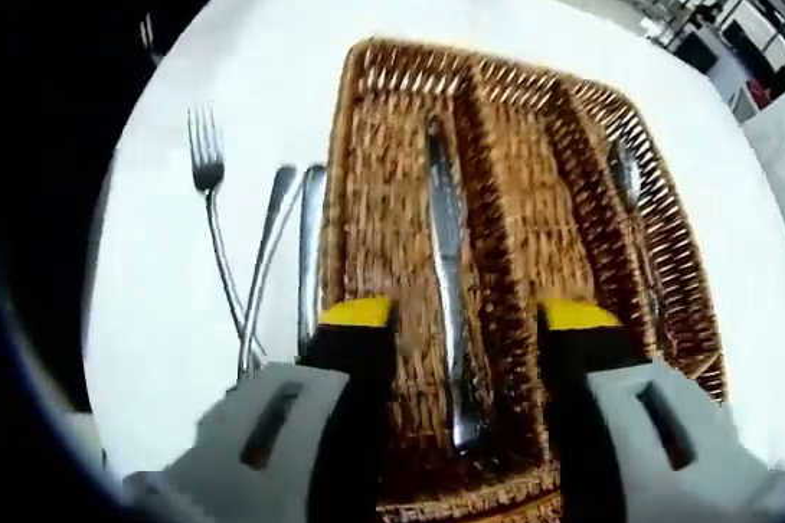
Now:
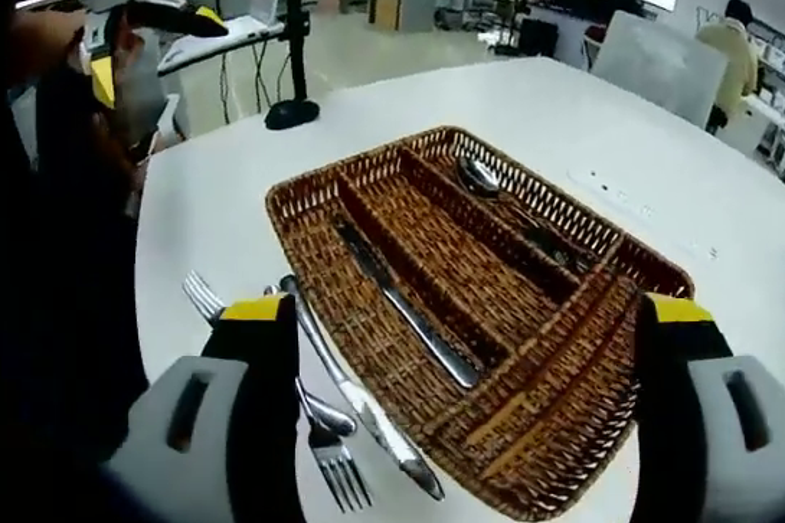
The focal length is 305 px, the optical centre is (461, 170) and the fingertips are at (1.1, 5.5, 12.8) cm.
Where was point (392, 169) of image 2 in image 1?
[534, 100]
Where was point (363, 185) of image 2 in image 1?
[490, 99]
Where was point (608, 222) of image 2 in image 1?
[716, 332]
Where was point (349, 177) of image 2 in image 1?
[480, 80]
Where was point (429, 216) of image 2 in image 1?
[548, 191]
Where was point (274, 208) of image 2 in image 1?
[356, 65]
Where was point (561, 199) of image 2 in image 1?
[693, 266]
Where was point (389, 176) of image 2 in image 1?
[525, 106]
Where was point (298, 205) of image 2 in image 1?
[393, 78]
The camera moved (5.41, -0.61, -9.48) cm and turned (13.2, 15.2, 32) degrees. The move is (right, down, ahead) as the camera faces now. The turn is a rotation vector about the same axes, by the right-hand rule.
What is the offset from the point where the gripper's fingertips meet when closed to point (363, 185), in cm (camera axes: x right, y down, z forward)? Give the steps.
Same point in image 1: (490, 99)
Lens distortion: too large to triangulate
Depth by eye ≈ 34.2 cm
Right of the camera ≈ -11.3 cm
Down from the camera ≈ 1.7 cm
Offset = (right, down, depth) − fingertips = (-11.3, 1.7, 34.2) − (1.1, 5.5, 12.8) = (-12.4, -3.8, 21.4) cm
Between the fingers? no
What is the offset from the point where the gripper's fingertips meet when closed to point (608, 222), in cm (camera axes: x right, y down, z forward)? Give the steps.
Same point in image 1: (716, 332)
Lens distortion: too large to triangulate
Depth by eye ≈ 27.2 cm
Right of the camera ≈ 14.5 cm
Down from the camera ≈ 5.1 cm
Offset = (right, down, depth) − fingertips = (14.5, 5.1, 27.2) − (1.1, 5.5, 12.8) = (13.4, -0.4, 14.4) cm
Between the fingers? no
